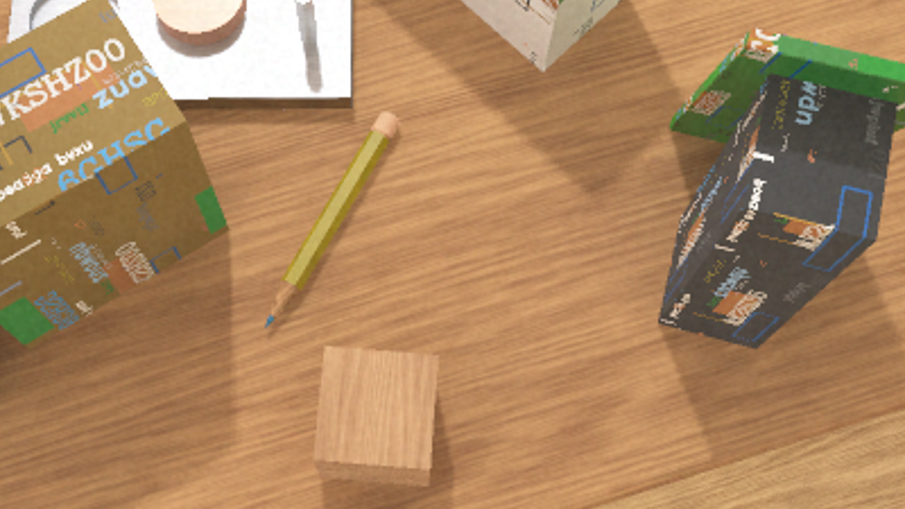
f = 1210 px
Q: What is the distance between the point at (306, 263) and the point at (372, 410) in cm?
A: 8.2
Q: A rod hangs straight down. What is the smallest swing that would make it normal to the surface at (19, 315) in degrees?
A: 90
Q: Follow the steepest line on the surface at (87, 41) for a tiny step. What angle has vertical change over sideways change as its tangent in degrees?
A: 0
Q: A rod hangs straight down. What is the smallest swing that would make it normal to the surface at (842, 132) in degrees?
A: 0
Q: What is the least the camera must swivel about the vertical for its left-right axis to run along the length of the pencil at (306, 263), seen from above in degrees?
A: 62
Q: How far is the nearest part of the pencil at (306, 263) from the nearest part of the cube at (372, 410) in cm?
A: 3.2
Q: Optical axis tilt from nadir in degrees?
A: 19
